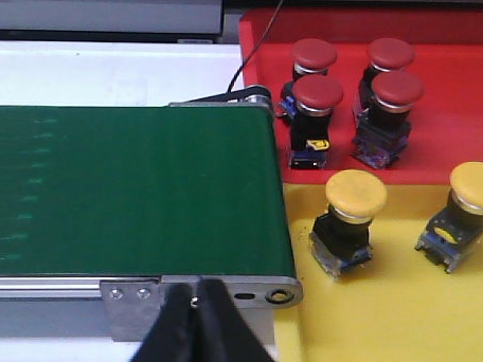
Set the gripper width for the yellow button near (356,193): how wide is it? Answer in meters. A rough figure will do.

0.04 m wide.

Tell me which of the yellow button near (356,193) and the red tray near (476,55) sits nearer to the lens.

The yellow button is closer.

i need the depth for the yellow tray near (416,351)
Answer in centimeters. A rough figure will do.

Its depth is about 33 cm.

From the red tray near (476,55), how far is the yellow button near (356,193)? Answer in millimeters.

Just about 339 mm.

